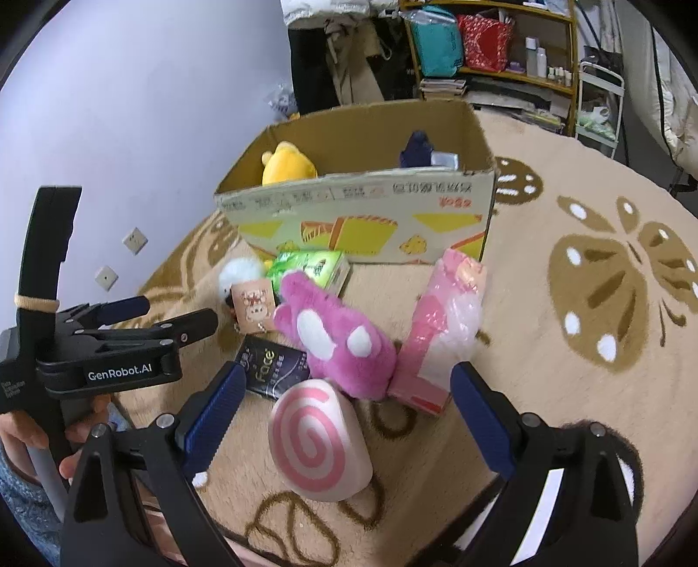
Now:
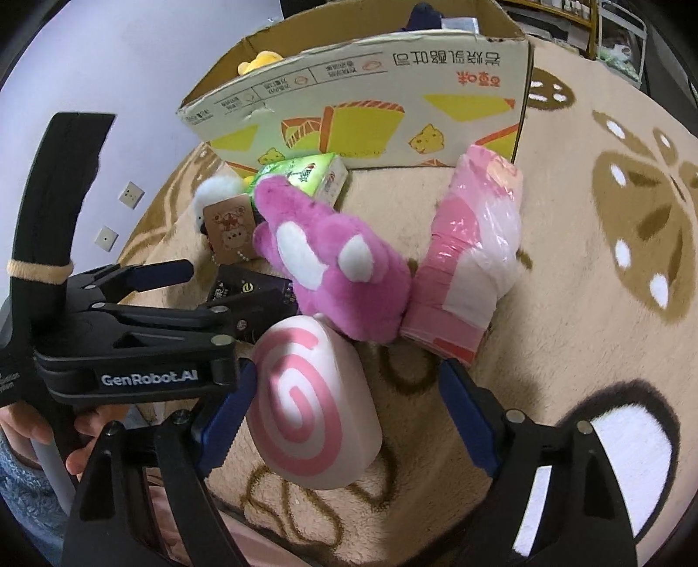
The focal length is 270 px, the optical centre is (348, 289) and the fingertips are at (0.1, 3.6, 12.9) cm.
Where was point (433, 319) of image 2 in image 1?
[411, 383]
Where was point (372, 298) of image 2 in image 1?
[368, 368]
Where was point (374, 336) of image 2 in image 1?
[368, 395]
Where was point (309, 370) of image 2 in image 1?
[322, 416]
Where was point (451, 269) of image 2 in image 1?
[425, 348]
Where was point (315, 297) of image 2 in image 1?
[325, 366]
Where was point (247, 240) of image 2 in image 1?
[267, 315]
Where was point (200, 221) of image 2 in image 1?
[225, 294]
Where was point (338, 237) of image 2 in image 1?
[347, 326]
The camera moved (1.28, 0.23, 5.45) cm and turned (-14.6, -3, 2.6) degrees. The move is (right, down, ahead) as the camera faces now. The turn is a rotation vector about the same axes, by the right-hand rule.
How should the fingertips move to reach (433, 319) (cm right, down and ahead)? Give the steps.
Match in image 1: (411, 383)
Lens distortion: too large to triangulate
Depth by eye ≈ 11.9 cm
Right of the camera ≈ 3.9 cm
Down from the camera ≈ 1.4 cm
From the fingertips = (right, down, depth) - fingertips = (3.9, 1.4, 11.9) - (0.1, 3.6, 12.9) = (3.8, -2.2, -1.0) cm
Between the fingers? no
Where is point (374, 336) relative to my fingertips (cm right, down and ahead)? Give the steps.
Match in image 1: (368, 395)
Lens distortion: too large to triangulate
Depth by eye ≈ 12.1 cm
Right of the camera = (x - centre x) * depth / focal length = (374 - 348) * 12.1 / 270 = 1.2 cm
Down from the camera = (y - centre y) * depth / focal length = (336 - 289) * 12.1 / 270 = 2.1 cm
From the fingertips = (right, down, depth) - fingertips = (1.2, 2.1, 12.1) - (0.1, 3.6, 12.9) = (1.1, -1.5, -0.8) cm
Between the fingers? maybe
